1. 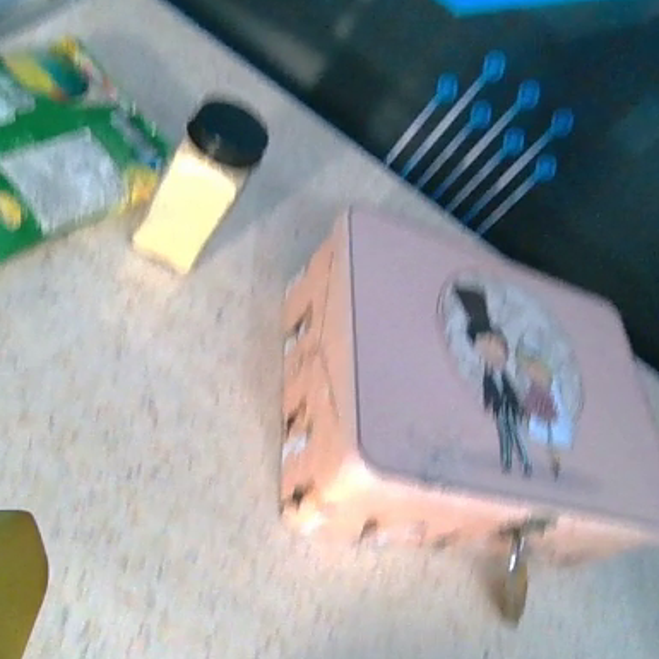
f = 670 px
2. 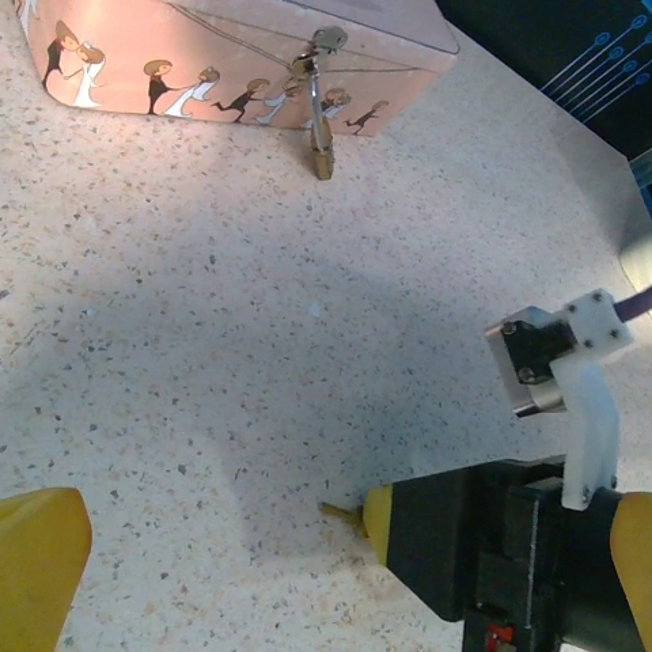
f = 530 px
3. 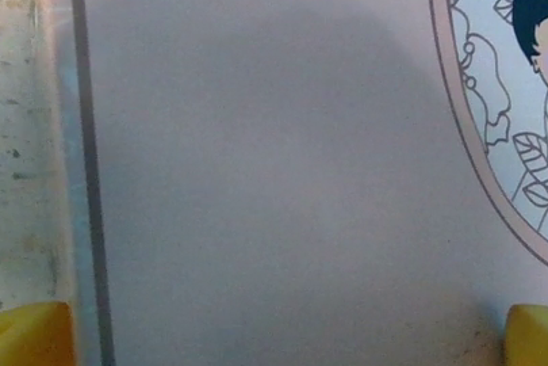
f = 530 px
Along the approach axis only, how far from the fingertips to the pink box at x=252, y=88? 0.5 cm.
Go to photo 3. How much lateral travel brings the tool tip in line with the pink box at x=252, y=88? Left: 0.5 cm.
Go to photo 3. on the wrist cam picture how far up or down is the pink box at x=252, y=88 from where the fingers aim Up: 4.4 cm.
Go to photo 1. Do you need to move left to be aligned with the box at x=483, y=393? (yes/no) No.
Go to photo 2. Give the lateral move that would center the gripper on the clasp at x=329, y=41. Left: 1.2 cm.
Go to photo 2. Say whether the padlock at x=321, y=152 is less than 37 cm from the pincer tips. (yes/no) Yes.
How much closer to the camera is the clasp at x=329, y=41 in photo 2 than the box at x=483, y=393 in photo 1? 10.4 cm.
